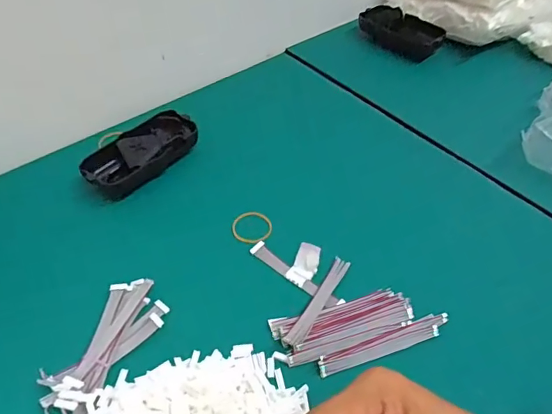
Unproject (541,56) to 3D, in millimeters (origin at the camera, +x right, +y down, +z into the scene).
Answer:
(324, -183, 563)

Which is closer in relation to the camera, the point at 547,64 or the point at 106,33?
the point at 106,33

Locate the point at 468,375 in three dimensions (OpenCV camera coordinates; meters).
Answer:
(0.212, 0.186, 0.497)

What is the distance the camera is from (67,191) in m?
0.458

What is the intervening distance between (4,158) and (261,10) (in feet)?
1.094

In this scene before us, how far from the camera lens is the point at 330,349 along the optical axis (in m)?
0.314

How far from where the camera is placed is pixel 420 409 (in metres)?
0.197

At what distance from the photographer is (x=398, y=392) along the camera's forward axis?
0.201 m

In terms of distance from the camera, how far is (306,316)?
0.329 m

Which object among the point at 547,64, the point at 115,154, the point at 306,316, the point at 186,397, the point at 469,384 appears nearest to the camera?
the point at 186,397

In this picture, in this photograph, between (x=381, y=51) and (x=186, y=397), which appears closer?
(x=186, y=397)

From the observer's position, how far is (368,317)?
0.330 meters

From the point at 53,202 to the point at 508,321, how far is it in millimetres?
461

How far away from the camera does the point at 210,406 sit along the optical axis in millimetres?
284

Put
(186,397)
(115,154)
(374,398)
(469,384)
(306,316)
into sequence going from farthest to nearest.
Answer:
(469,384) > (115,154) > (306,316) > (186,397) > (374,398)

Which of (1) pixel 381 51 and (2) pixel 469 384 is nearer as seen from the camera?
(2) pixel 469 384

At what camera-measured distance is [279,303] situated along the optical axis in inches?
13.76

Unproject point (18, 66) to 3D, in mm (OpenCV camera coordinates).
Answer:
(-249, -135, 471)

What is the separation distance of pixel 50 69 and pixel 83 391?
33.2 centimetres

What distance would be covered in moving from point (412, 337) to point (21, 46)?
0.448 m

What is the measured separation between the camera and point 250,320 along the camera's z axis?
0.342m

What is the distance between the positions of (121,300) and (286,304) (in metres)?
0.123

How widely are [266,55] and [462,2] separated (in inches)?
9.79
